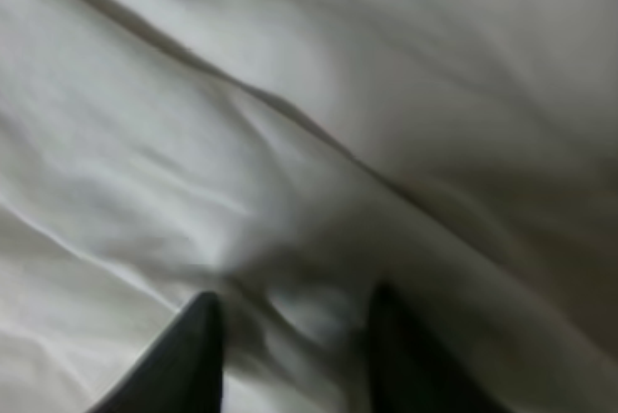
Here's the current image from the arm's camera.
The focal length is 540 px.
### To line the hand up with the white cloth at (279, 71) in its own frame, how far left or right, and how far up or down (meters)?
0.002 to the left, 0.042 up

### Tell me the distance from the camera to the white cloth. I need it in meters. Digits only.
0.094

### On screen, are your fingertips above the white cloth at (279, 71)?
no

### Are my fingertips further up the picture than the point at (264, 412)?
yes

